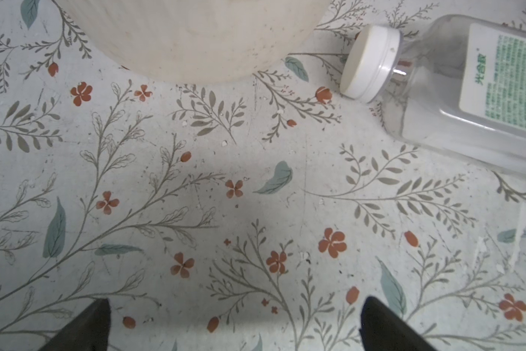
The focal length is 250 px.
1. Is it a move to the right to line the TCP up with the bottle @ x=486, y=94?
yes
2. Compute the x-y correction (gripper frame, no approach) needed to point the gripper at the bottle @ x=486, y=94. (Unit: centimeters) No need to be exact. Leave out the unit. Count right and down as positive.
(13, -6)
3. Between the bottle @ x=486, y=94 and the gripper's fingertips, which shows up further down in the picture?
the gripper's fingertips
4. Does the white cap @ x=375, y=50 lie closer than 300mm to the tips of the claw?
yes
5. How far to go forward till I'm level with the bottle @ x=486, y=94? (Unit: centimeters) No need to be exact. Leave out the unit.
7
